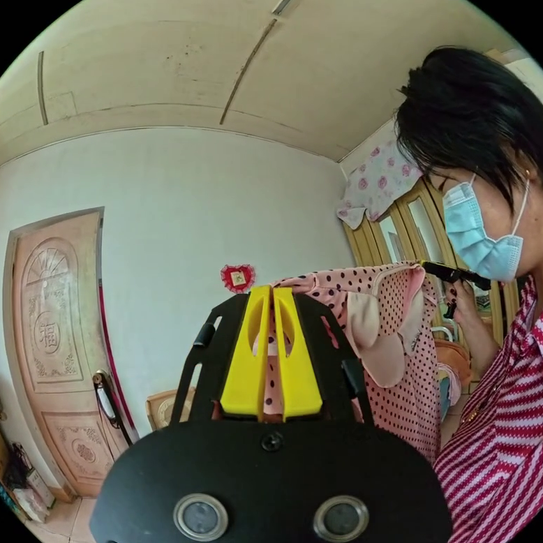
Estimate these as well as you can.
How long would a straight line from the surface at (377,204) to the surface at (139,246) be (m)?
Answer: 3.09
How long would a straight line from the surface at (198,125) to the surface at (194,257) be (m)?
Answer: 2.31
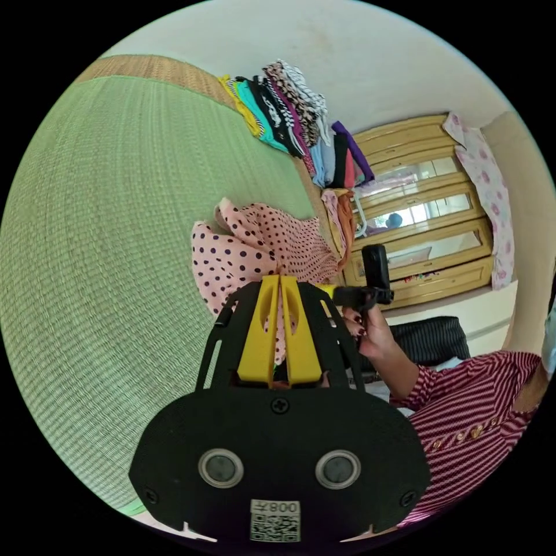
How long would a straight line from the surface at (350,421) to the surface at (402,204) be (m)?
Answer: 1.76
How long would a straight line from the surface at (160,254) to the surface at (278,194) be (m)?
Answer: 0.43
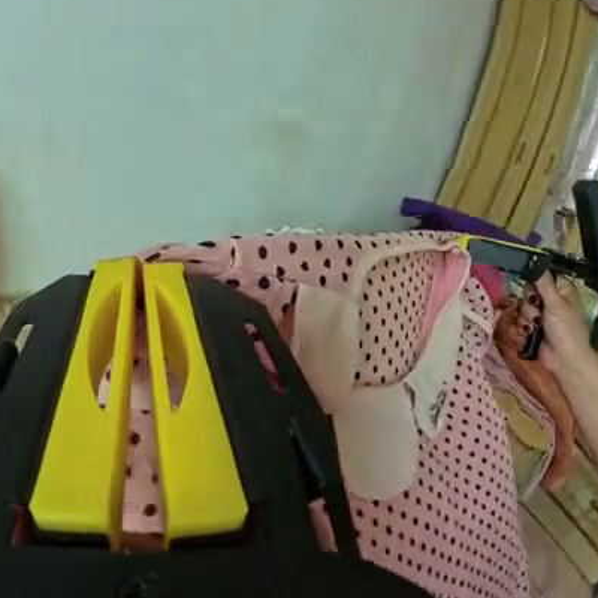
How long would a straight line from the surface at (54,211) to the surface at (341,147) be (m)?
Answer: 1.12
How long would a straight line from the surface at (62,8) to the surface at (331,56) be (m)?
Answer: 0.96
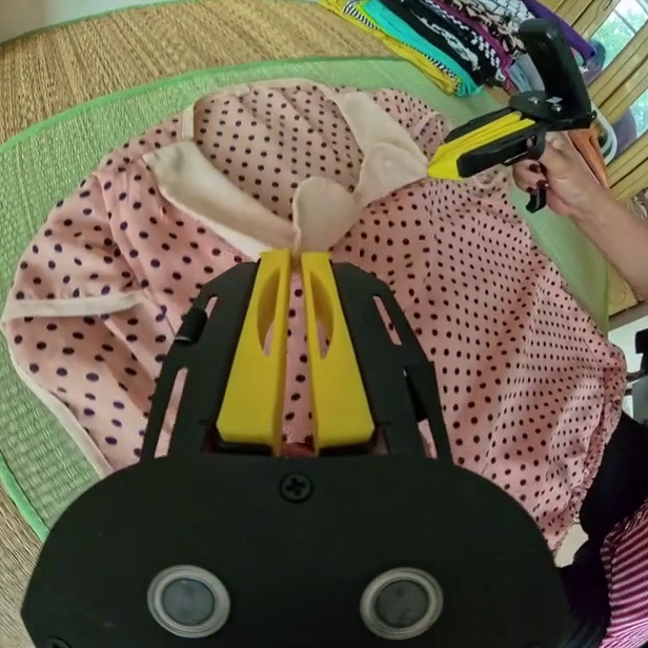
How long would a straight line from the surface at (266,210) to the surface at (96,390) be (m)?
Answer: 0.20
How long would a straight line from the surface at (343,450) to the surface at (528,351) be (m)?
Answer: 0.40
